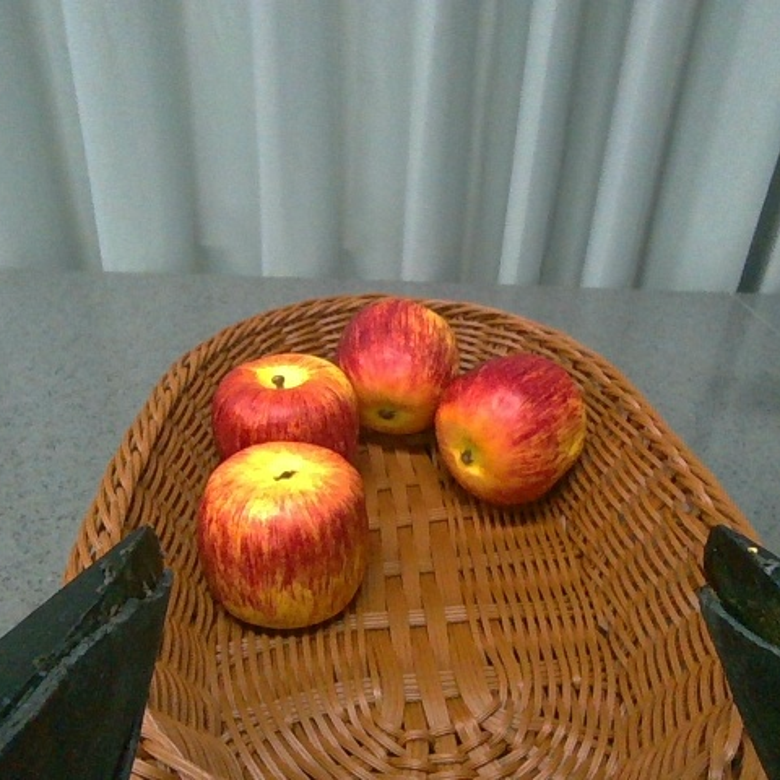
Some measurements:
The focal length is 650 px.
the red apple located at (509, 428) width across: 71 millimetres.
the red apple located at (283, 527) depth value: 229 millimetres.
